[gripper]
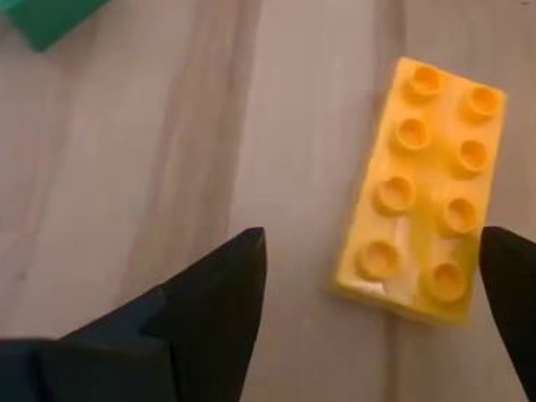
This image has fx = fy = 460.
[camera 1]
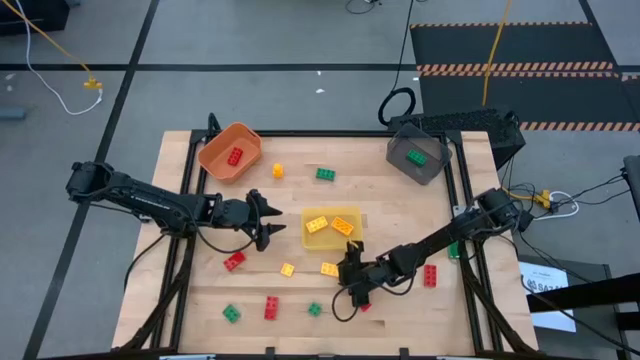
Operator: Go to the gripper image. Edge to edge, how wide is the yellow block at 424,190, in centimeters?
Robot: 3.0
